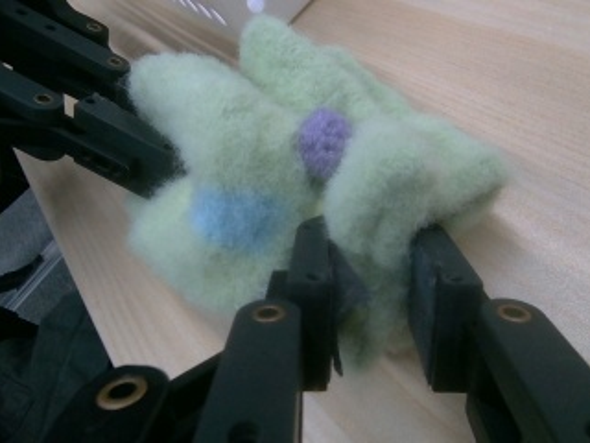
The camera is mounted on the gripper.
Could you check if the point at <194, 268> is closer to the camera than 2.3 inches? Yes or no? No.
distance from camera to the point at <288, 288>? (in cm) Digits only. 7.2
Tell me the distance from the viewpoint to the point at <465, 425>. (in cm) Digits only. 9.6
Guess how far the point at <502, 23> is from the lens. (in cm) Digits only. 14.2
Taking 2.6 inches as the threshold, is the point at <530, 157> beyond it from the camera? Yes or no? Yes.
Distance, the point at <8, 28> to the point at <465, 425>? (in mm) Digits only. 191
